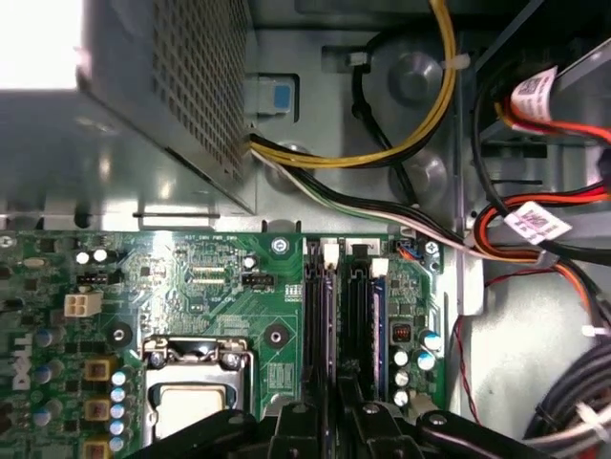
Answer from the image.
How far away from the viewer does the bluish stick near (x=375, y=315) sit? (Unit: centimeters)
16.3 cm
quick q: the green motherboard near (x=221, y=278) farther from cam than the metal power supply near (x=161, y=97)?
yes
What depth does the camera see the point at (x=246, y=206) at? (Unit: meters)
0.168 m
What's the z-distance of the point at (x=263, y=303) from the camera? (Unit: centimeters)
18.1 cm
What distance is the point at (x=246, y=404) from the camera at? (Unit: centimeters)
17.4 cm
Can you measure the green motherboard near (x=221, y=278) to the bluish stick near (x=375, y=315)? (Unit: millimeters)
74 mm
